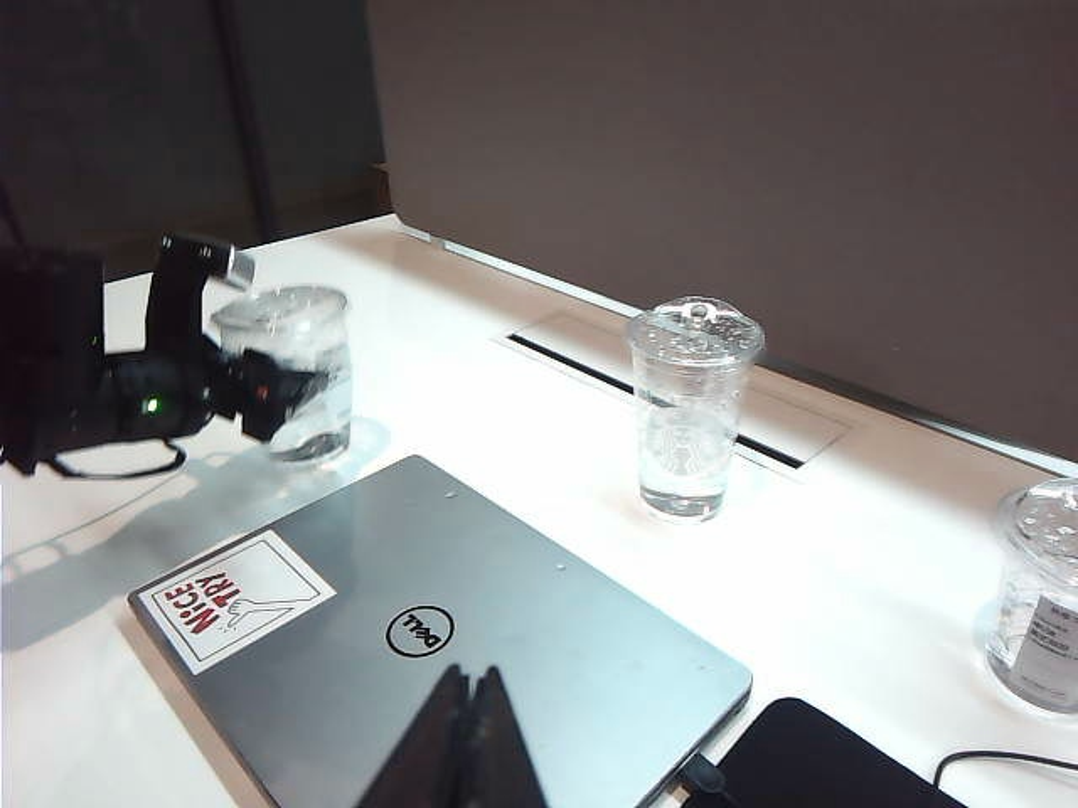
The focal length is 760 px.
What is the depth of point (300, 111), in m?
2.787
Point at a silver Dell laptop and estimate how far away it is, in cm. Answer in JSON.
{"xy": [312, 632], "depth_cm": 46.3}
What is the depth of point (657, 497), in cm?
57.4
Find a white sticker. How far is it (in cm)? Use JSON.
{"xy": [223, 605], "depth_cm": 48.5}
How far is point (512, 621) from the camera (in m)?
0.465
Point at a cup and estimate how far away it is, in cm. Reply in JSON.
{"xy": [694, 345], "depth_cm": 51.2}
